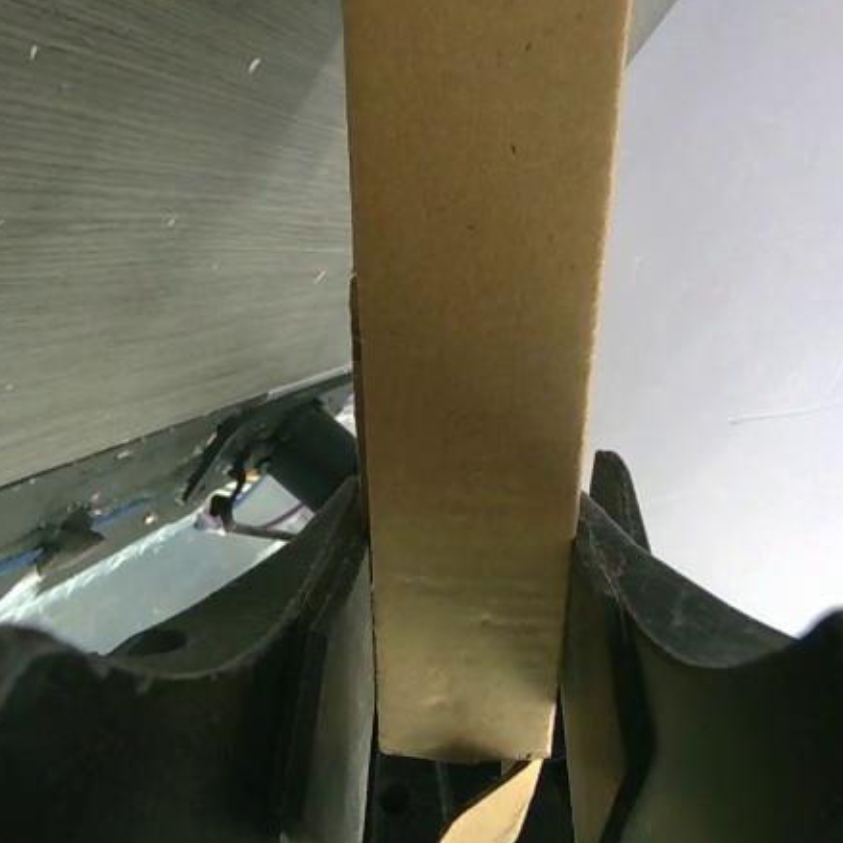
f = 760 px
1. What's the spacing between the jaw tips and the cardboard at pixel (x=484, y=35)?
9.2cm
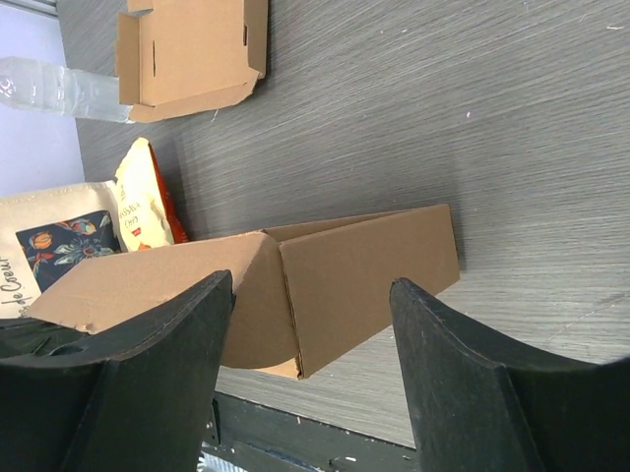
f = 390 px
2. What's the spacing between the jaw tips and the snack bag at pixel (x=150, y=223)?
42.2cm
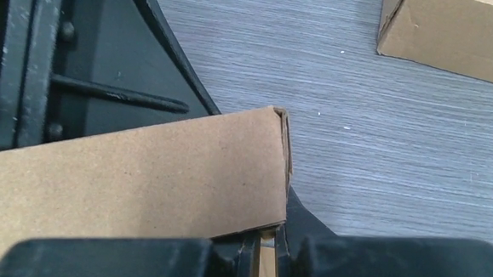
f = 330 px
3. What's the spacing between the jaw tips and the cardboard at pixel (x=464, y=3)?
17.2cm
